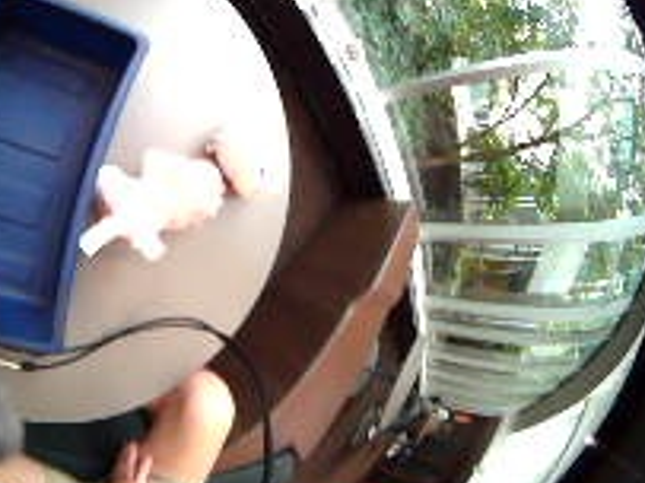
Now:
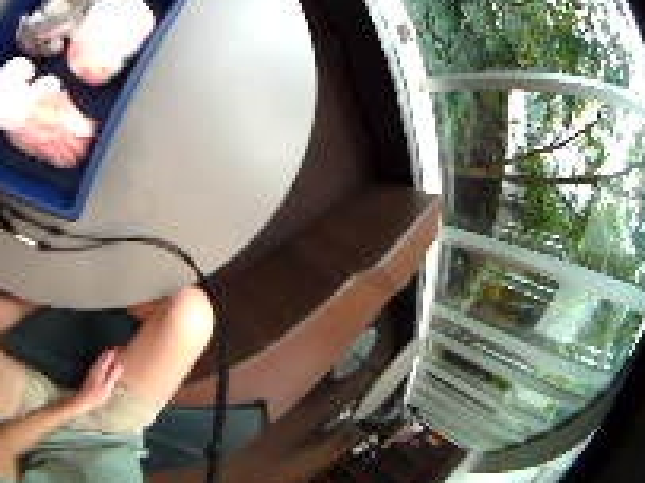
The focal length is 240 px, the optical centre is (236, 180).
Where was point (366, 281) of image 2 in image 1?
[366, 304]
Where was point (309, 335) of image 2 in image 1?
[323, 372]
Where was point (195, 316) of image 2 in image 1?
[211, 399]
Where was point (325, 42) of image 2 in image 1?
[280, 74]
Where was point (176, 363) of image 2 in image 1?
[203, 446]
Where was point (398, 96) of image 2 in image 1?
[357, 116]
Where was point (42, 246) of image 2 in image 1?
[29, 367]
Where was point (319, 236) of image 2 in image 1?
[306, 269]
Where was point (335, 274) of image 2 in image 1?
[334, 307]
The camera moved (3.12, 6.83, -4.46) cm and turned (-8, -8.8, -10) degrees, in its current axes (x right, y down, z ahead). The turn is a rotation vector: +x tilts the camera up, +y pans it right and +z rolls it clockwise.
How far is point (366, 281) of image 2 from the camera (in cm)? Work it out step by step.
Match in image 1: (366, 304)
Lens distortion: too large to triangulate
Estimated depth ≈ 84.3 cm
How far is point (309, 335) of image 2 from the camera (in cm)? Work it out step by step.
Match in image 1: (323, 372)
Lens distortion: too large to triangulate
Estimated depth ≈ 75.1 cm
